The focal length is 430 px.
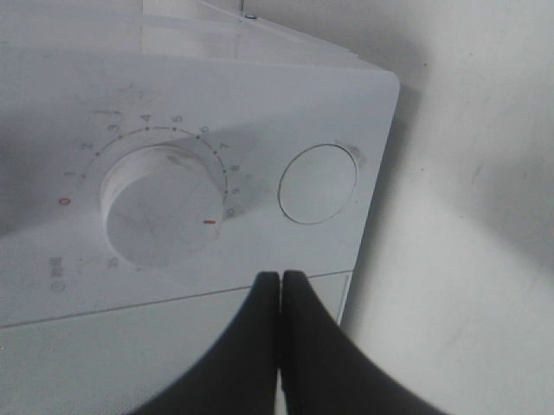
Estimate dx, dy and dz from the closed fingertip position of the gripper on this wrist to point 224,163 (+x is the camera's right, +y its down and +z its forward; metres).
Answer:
(-0.019, -0.041, 0.033)

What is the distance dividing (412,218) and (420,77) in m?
0.06

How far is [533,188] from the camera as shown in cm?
13.8

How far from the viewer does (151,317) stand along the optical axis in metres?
0.17

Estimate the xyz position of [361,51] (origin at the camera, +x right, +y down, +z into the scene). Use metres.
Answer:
(0.043, -0.072, 0.222)

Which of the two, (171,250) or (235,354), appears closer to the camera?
(235,354)

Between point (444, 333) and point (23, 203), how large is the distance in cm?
15.8

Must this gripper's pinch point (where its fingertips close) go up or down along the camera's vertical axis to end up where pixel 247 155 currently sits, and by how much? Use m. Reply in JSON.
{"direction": "up", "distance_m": 0.045}

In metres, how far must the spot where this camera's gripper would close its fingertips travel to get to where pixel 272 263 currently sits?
0.06

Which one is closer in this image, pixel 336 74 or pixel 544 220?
pixel 544 220

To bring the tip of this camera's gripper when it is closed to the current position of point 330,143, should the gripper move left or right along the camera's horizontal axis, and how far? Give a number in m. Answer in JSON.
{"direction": "right", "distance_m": 0.020}

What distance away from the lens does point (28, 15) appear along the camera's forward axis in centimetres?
15.8

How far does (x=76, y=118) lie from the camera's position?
12.9cm

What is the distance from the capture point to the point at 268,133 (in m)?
0.16

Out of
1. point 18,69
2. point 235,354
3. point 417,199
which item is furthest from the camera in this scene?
point 417,199

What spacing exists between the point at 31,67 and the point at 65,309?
84mm

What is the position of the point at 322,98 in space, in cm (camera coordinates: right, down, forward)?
(1.7, -3.4, 15.9)

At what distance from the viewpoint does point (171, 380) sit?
191 millimetres

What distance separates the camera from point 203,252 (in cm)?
16.7

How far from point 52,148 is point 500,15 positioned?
15.1 cm

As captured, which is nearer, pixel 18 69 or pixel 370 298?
pixel 18 69

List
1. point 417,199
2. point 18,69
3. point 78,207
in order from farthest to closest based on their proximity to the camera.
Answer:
point 417,199 > point 78,207 > point 18,69

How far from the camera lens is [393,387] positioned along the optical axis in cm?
6.8

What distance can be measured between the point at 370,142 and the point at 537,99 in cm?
5.9

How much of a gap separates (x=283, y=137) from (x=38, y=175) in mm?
80

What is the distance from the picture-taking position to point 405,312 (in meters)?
0.20

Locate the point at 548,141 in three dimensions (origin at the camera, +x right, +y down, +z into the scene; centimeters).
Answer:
(8.3, -1.5, 13.3)
